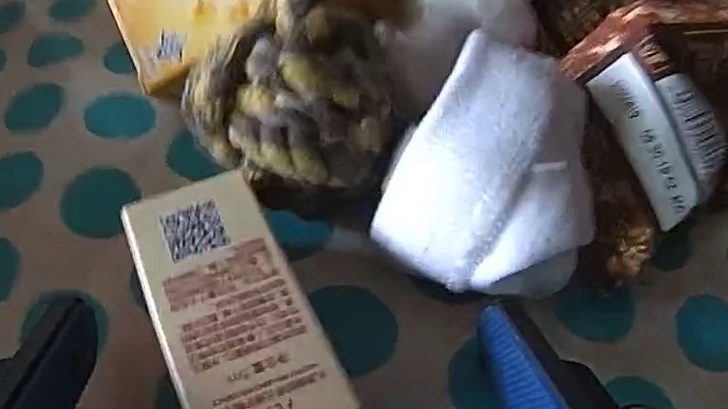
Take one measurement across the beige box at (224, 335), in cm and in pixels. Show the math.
Real span ~ 3.0 cm
Edge pixels: (165, 359), (309, 303)
Span in pixels = sqrt((309 - 165)**2 + (359 - 303)**2) = 155 px
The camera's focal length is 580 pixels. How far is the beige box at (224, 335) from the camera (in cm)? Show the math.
Depth = focal length * real span / span in pixels = 580 * 3.0 / 155 = 11.2 cm
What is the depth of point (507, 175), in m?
0.11
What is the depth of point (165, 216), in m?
0.12
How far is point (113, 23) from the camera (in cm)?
22.9
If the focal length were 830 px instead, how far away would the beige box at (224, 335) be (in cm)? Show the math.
Depth = focal length * real span / span in pixels = 830 * 3.0 / 155 = 16.1 cm
